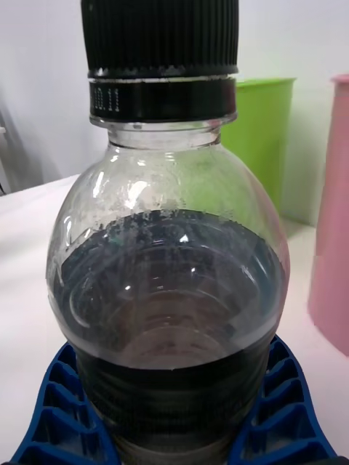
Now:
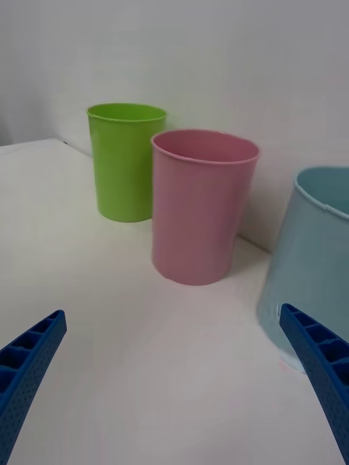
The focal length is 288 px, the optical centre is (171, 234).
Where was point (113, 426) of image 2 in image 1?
out of view
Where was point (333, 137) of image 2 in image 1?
out of view
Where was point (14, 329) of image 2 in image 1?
out of view
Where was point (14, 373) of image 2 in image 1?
on the gripper
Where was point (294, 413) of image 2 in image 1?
out of view
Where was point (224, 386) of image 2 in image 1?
out of view
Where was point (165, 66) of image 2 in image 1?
[273, 13]
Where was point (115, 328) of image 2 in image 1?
out of view
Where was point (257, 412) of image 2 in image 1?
out of view
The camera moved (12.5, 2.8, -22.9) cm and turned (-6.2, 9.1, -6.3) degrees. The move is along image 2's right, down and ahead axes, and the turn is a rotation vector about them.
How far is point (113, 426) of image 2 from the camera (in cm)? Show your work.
Match in image 1: out of view, so can't triangulate
Depth by eye ≈ 30.2 cm
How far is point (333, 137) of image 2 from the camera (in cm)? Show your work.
Match in image 1: out of view, so can't triangulate
Depth by eye ≈ 42.9 cm
